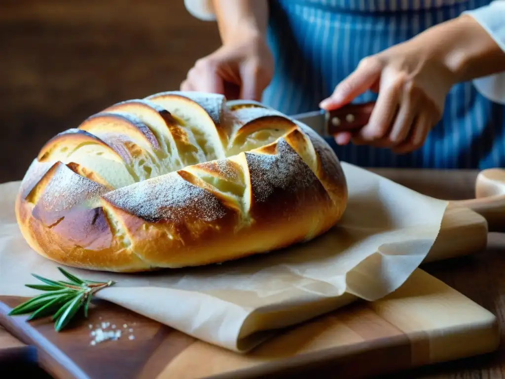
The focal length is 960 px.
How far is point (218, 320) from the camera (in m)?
0.69
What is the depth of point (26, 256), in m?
0.81
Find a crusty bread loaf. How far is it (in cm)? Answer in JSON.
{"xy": [179, 184], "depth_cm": 75.9}
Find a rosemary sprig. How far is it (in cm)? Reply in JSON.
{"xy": [60, 298], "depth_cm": 72.2}
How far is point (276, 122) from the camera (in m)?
0.84
